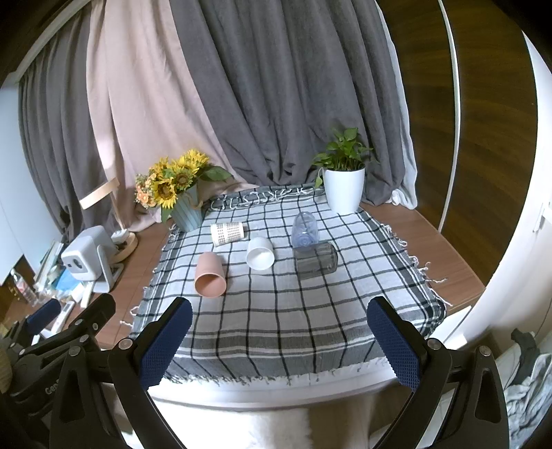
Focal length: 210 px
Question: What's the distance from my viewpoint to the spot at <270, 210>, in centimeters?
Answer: 77.0 cm

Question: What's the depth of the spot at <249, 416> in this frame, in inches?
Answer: 29.1 in

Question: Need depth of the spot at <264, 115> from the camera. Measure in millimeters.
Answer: 650 mm

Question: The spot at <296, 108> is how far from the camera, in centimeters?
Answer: 60.3 cm

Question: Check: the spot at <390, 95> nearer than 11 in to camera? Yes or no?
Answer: no

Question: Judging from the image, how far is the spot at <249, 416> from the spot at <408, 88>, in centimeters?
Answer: 148.1 cm

